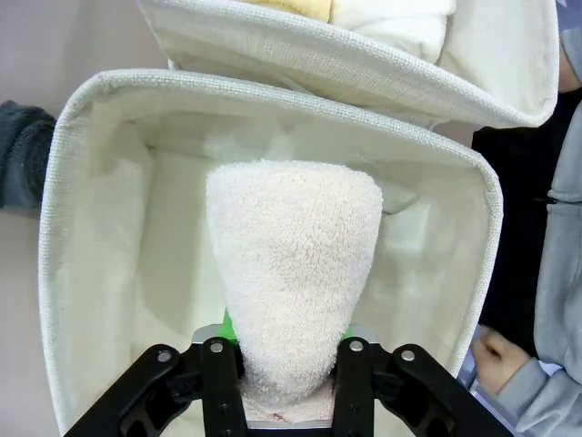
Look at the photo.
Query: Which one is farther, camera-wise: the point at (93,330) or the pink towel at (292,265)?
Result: The point at (93,330).
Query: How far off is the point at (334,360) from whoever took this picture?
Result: Around 11.1 centimeters.
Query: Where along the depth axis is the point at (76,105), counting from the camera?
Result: Around 11.1 centimeters.
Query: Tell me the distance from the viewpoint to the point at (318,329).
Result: Around 10.8 centimeters.
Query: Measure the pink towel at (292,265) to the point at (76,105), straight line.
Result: Around 11.1 centimeters.
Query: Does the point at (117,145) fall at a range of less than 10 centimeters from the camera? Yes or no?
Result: No.
